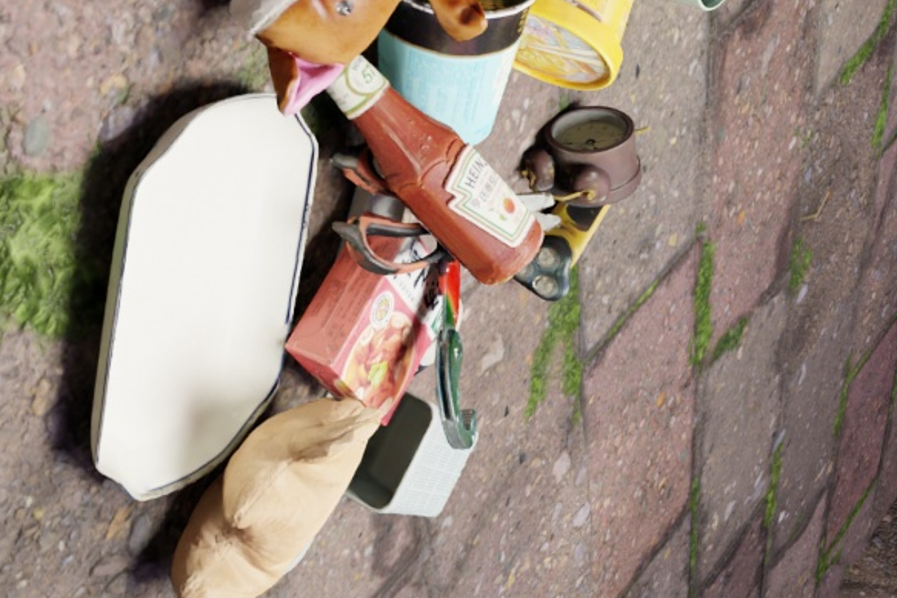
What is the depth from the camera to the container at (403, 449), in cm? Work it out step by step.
Opposite edges: (434, 404), (379, 513)
Actual size across the view ≈ 9.4 cm
Size in the image = √((434 - 379)² + (513 - 404)²) = 122 px
Focal length ≈ 1410 px
Depth = focal length · actual size / size in the image = 1410 · 9.4 / 122 = 108.6 cm
